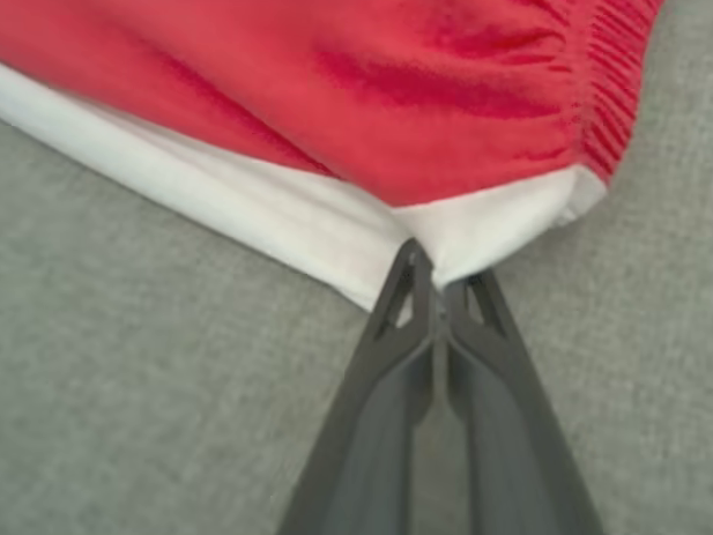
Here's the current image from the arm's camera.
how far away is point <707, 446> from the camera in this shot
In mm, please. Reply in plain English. The range from the camera to point <707, 446> is 89 millimetres.
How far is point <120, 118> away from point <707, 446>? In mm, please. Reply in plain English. Measured point to point, point <120, 118> and point <707, 446> are 141 millimetres apart.
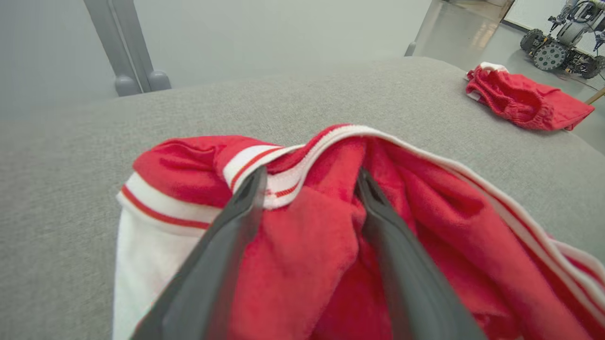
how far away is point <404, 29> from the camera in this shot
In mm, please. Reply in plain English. The range from the camera to point <404, 29> is 877 millimetres.
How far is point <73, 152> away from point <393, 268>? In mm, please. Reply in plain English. Measured point to point, point <73, 152> and point <393, 268> are 236 millimetres apart.
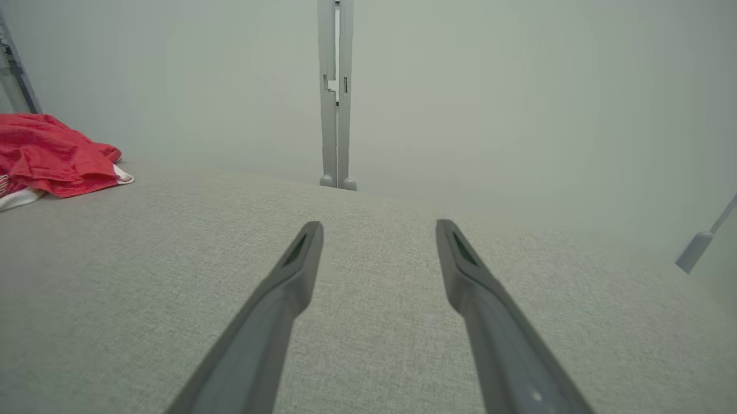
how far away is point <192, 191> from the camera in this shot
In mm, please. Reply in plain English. The range from the camera to point <192, 191> is 411 millimetres.
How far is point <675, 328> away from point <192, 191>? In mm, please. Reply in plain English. Measured point to point, point <675, 328> and point <192, 191> are 586 millimetres apart.
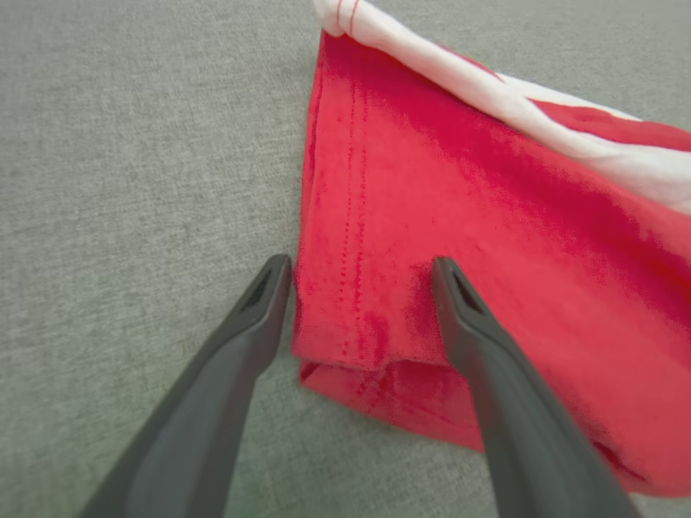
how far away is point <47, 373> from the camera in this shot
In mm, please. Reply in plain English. The range from the camera to point <47, 373> is 89 millimetres.
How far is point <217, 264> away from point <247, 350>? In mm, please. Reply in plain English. Measured point to point, point <217, 264> and point <247, 350> are 42 millimetres apart.
